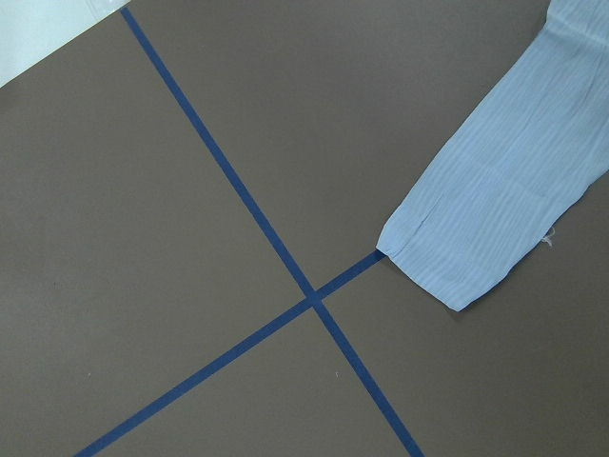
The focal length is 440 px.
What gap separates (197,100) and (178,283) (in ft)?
0.64

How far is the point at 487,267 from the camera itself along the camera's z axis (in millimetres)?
403

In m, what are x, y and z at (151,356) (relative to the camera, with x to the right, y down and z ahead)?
(-0.145, 0.119, 0.420)

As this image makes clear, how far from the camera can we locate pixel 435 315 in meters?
0.40

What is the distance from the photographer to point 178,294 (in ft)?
1.41

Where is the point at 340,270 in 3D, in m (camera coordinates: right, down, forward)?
(0.033, 0.038, 0.418)

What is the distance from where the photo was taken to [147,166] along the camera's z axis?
0.46m

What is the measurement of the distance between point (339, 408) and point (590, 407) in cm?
21.2

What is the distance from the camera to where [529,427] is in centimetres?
37.4

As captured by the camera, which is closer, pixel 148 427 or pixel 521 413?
pixel 521 413

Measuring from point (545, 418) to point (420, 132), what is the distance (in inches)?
10.99

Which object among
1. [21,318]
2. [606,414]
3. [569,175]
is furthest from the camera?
[21,318]

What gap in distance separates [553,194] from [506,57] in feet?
0.48

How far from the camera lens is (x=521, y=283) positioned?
399 millimetres

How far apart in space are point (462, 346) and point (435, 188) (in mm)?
146

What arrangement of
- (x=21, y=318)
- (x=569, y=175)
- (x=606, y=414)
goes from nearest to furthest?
1. (x=606, y=414)
2. (x=569, y=175)
3. (x=21, y=318)

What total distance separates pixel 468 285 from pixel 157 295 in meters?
0.29

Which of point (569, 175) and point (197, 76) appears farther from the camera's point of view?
point (197, 76)

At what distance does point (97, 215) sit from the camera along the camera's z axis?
0.46m

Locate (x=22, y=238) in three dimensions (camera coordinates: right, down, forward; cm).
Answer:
(-29.3, 0.8, 45.8)

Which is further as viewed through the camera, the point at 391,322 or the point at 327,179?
the point at 327,179

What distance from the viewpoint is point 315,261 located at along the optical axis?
1.386 ft

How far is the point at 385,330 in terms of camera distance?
0.40 m
